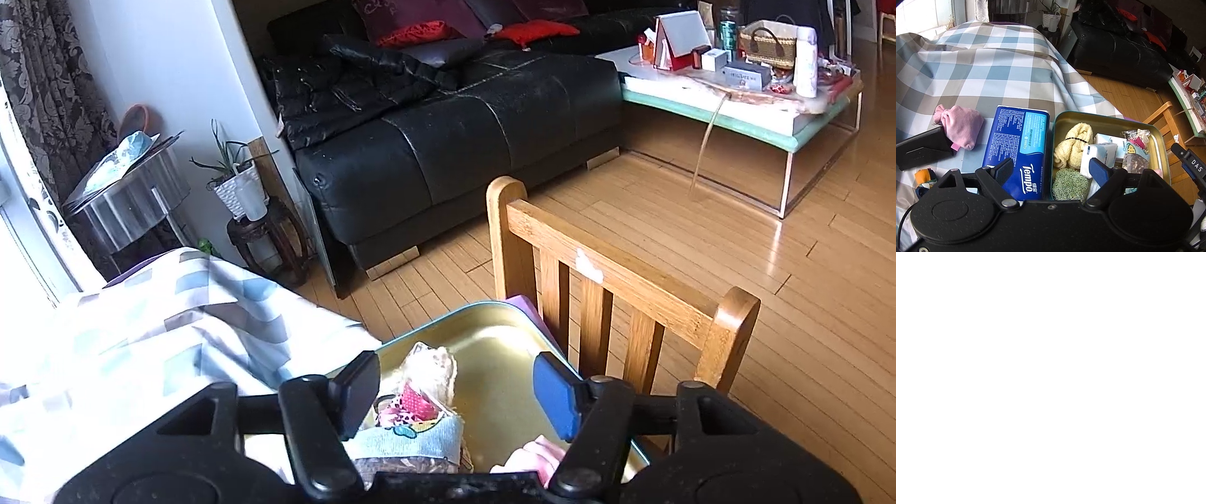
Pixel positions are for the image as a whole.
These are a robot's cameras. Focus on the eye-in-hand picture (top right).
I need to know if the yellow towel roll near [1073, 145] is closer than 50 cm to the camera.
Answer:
Yes
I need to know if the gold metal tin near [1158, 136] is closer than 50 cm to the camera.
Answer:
Yes
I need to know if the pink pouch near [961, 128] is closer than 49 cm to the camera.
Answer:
Yes
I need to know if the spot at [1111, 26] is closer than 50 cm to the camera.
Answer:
No
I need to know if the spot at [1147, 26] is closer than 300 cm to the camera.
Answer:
Yes
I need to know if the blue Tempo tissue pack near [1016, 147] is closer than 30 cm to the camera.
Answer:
Yes
